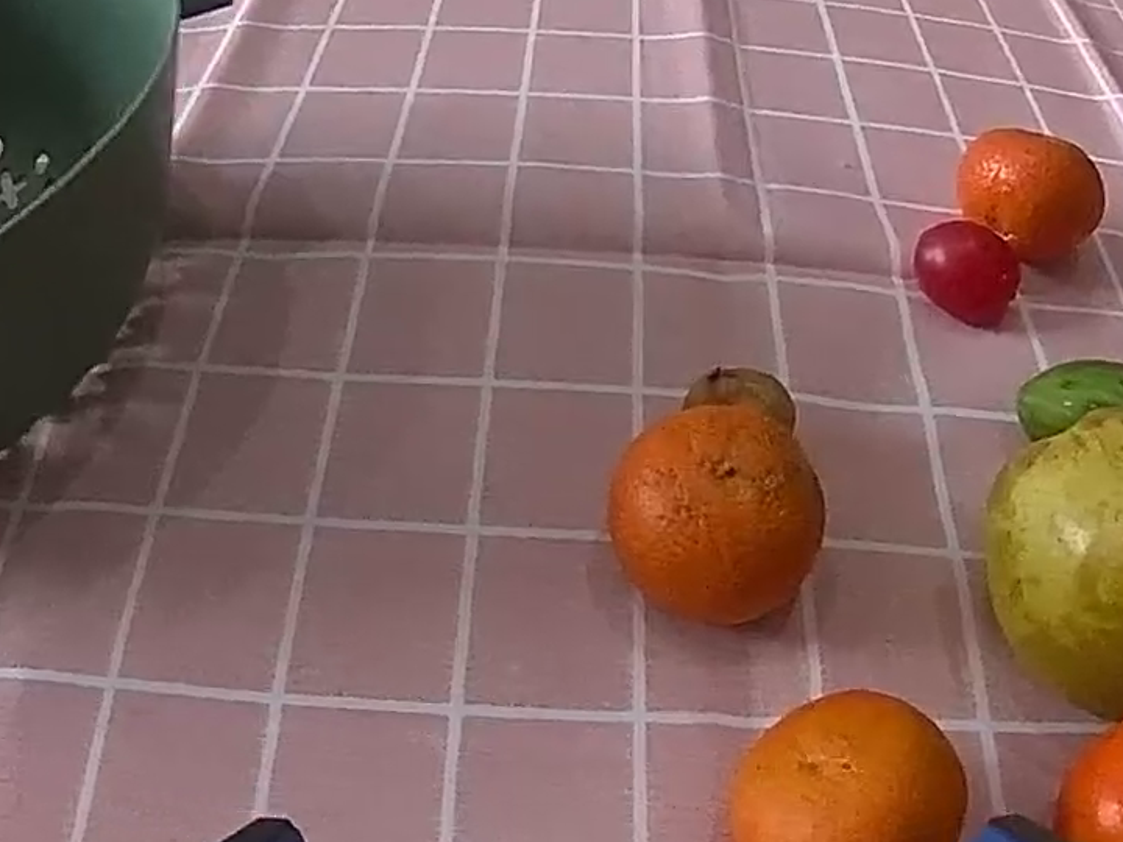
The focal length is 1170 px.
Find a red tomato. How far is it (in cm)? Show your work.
Location: (964, 264)
Endpoints: (915, 244), (1014, 294)
Size in pixels = √((1014 - 915)² + (294 - 244)²) = 111 px
True size ≈ 3.2 cm
Depth = focal length × true size / size in pixels = 1170 × 3.2 / 111 = 33.7 cm
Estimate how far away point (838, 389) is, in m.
0.308
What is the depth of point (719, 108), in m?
0.379
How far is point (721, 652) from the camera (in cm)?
25.7
